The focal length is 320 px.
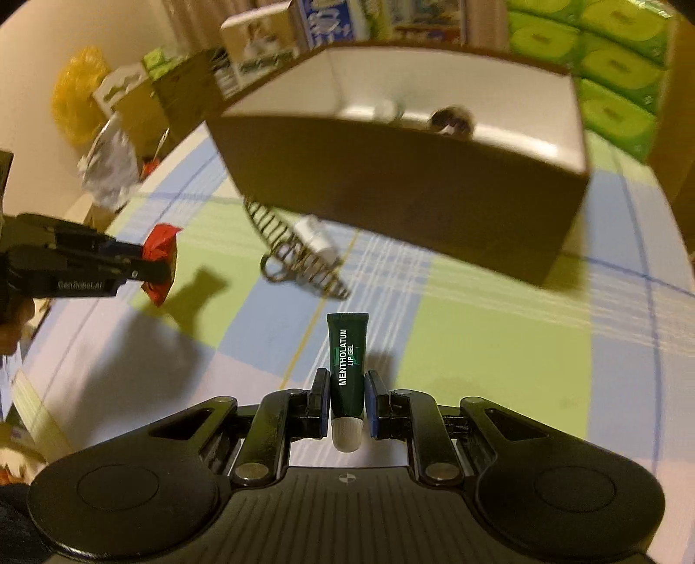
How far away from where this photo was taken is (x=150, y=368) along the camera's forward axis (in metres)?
0.251

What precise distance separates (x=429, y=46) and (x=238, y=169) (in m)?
0.281

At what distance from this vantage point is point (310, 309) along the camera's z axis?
25.8 cm

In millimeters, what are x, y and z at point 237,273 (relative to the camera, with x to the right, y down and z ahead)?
(-103, -26, 295)

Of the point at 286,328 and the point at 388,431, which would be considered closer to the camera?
the point at 388,431

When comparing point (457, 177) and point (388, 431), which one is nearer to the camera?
point (388, 431)

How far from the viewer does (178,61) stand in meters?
0.966

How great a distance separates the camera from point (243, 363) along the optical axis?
9.42 inches

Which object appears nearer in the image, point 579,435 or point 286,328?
point 579,435

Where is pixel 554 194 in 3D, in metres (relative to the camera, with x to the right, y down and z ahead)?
(0.124, -0.064, 0.159)

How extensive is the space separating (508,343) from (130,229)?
481mm

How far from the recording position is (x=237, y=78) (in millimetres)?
493

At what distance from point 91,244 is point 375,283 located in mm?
246

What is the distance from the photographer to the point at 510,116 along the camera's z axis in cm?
32.8

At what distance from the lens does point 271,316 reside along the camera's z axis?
0.855 ft

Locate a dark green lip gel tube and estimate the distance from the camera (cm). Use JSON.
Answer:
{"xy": [348, 356], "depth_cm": 13.8}

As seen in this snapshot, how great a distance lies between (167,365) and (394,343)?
0.634 ft

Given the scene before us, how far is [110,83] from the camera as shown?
0.899 metres
